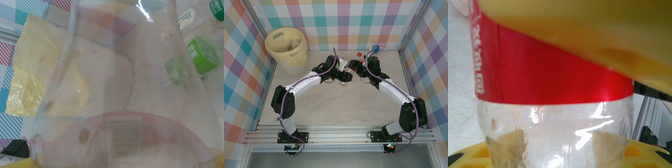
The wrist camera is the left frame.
<question>how much the gripper must go left-right, up-down and front-back for touching the white-capped green-labelled bottle at (223, 4), in cm?</question>
<answer>Move the gripper 14.1 centimetres right, 6.9 centimetres up and 24.2 centimetres forward.</answer>
<question>How far in the gripper's pointing direction does the crushed green-labelled bottle at (196, 57) lie beyond the fingertips, in cm?</question>
<answer>21.8 centimetres ahead.</answer>
<question>is the crushed green-labelled bottle at (196, 57) more right than the gripper fingers</question>
<answer>yes</answer>
